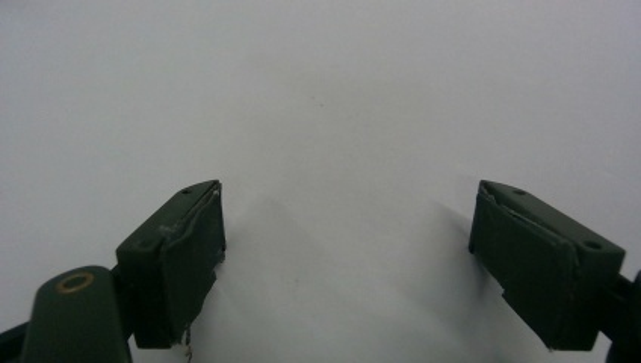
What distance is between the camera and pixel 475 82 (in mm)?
156

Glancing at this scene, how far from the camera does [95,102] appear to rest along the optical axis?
0.14 metres

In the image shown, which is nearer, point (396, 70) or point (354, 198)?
point (354, 198)

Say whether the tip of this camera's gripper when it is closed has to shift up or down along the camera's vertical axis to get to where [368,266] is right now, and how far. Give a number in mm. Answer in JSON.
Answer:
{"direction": "down", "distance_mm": 24}

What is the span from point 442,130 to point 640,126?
0.298 ft

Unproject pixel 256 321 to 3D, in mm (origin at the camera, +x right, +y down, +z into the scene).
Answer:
(-21, 45, 106)

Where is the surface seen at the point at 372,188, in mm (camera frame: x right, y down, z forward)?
(21, 3, 129)

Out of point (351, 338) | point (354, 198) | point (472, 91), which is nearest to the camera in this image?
point (351, 338)

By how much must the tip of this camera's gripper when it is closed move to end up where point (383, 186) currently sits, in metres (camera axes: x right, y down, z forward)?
(0.016, -0.004, 0.018)

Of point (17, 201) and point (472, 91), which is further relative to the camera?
point (472, 91)

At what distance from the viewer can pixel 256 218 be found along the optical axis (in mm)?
122

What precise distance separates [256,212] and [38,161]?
90 mm

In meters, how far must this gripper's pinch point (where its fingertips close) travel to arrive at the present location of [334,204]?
0.01

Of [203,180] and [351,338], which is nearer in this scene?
[351,338]

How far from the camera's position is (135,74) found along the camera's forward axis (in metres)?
0.15

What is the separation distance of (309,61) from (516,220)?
0.12 m

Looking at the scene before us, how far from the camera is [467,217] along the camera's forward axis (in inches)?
4.93

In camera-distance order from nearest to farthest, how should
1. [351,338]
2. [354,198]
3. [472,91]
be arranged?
1. [351,338]
2. [354,198]
3. [472,91]

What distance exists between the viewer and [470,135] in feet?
0.47

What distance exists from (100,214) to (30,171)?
3.6 cm

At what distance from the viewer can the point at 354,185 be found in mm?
130

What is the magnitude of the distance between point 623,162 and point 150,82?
21.0 centimetres

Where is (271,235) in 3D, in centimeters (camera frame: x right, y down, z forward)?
(-1.8, 2.0, 11.9)

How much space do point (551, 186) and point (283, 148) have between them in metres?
0.11

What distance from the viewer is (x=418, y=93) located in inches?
5.97

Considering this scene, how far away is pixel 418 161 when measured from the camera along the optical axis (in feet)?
0.45

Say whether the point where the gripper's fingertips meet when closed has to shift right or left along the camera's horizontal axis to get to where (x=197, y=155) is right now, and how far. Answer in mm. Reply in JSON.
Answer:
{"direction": "left", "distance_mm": 59}
